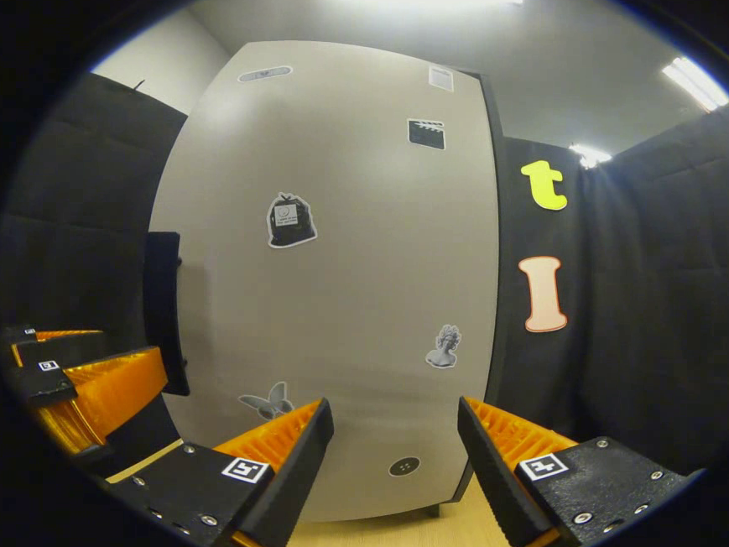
1. What's the depth of the point at (502, 213) in this frame (centimetres)? Tell me briefly.
The depth of the point at (502, 213) is 27.1 centimeters.
2. Is the point at (548, 158) less than 40 centimeters away from where the picture was taken? Answer yes or no.
no
3. Could you tell me how far apart the point at (591, 326) and the point at (502, 213) really are (centimetres)? Use a full sentence.
The distance separating the point at (591, 326) and the point at (502, 213) is roughly 85.4 centimeters.
4. In this picture, how far from the camera is the point at (613, 214) (centimetres)? Use a full sentence.
The point at (613, 214) lies at roughly 69.9 centimeters from the camera.
5. From where this photo was taken, how far away is the point at (591, 326) (centimetres)? Use a full sentence.
Measured from the camera, the point at (591, 326) is 70.8 centimeters away.
6. The point at (504, 318) and the point at (608, 318): which is further from the camera? Use a full sentence.
In this photo, of the point at (504, 318) and the point at (608, 318), the more distant one is the point at (608, 318).
7. The point at (617, 252) is how far from the camera (centimetres)? Use a full sentence.
As far as I can tell, the point at (617, 252) is 66.0 centimeters from the camera.
8. If I drew a straight line from the point at (613, 214) to the point at (608, 318), how long would it be (centimetres)? Use a full sentence.
From the point at (613, 214) to the point at (608, 318) it is 48.2 centimeters.
